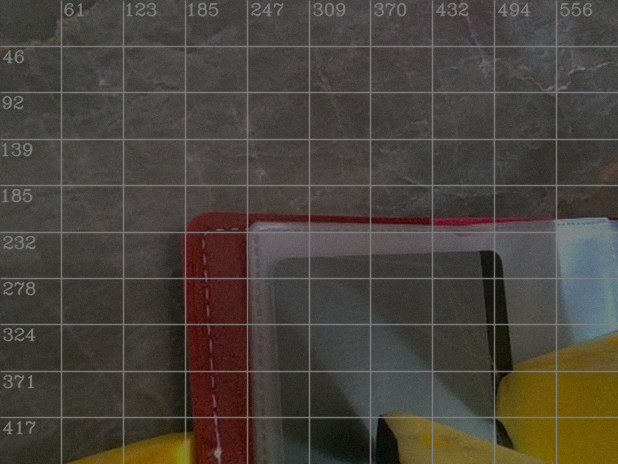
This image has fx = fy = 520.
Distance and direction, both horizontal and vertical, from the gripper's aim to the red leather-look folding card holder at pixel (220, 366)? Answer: 13 millimetres to the left, then 17 millimetres up.
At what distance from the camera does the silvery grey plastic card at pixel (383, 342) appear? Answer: ~98 millimetres.
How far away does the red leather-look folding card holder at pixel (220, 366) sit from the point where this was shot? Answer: ~86 millimetres.
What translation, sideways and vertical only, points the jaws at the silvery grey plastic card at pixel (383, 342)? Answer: 16 millimetres to the right, then 14 millimetres up.
